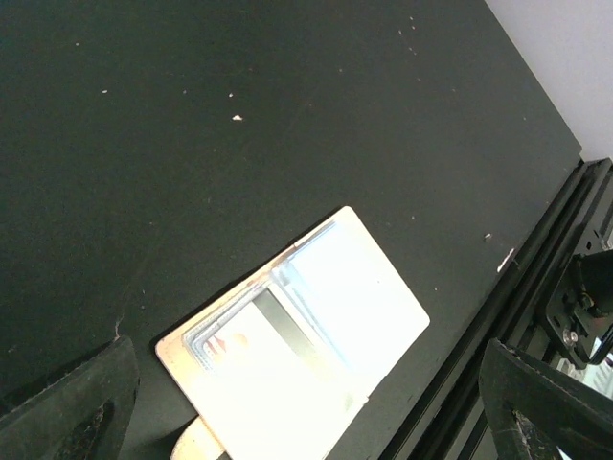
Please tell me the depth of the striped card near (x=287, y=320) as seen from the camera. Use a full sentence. Along the camera's viewing axis, the striped card near (x=287, y=320) is 21.7 centimetres out.
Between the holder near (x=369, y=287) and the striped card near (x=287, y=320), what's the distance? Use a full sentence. The holder near (x=369, y=287) and the striped card near (x=287, y=320) sit about 6.7 centimetres from each other.
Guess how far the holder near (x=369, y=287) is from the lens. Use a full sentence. The holder near (x=369, y=287) has a depth from the camera of 25.5 centimetres.
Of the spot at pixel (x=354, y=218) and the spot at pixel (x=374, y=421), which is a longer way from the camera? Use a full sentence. Ranking the spot at pixel (x=354, y=218) and the spot at pixel (x=374, y=421) by depth, the farther comes out as the spot at pixel (x=354, y=218).
